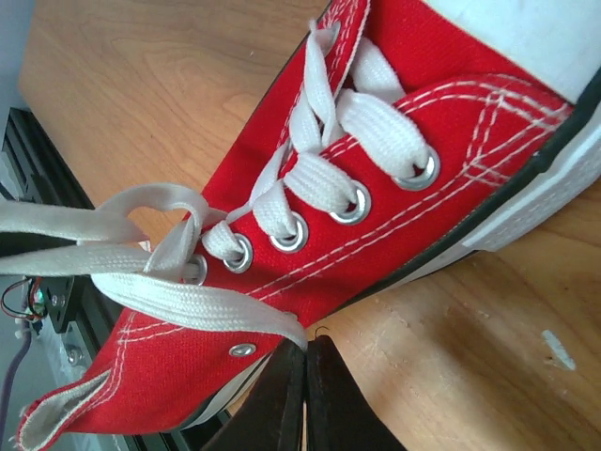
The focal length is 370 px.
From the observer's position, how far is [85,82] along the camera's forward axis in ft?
1.080

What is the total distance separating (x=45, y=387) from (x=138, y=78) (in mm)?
300

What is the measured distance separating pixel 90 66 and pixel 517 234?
1.196ft

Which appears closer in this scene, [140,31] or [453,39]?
[453,39]

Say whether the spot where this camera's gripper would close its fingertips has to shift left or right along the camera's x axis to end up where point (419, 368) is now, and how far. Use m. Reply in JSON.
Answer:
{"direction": "right", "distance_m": 0.037}

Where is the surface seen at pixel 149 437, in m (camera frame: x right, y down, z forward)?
(-0.093, 0.131, 0.224)

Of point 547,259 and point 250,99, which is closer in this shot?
point 547,259

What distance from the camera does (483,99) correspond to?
68 mm

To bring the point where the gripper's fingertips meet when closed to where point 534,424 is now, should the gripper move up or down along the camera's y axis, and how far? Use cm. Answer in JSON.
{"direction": "down", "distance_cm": 1.9}

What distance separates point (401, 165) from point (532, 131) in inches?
0.96

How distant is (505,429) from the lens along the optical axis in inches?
3.98

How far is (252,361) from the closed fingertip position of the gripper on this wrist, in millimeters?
29

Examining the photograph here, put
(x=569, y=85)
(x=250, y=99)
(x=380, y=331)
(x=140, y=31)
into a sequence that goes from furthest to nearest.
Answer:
(x=140, y=31) → (x=250, y=99) → (x=380, y=331) → (x=569, y=85)

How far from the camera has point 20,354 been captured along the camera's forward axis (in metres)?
0.336

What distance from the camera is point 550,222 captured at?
3.82 inches

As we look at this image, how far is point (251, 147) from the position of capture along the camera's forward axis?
0.434ft

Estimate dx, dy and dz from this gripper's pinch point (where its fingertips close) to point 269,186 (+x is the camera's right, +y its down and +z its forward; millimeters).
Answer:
(-10, -44, 3)

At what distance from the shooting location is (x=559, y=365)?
94 millimetres

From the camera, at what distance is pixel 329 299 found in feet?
0.315

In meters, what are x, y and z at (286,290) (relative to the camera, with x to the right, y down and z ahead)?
(-0.004, 0.016, 0.092)

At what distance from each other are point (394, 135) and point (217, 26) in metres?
0.169

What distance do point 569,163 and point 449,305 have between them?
2.20 inches

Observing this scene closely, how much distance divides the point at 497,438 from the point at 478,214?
2.69 inches

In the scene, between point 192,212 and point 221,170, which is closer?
point 192,212

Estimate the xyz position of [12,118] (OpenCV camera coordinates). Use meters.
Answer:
(-0.415, -0.153, 0.524)

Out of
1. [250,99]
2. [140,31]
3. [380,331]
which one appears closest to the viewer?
[380,331]

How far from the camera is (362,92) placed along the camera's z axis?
92 mm
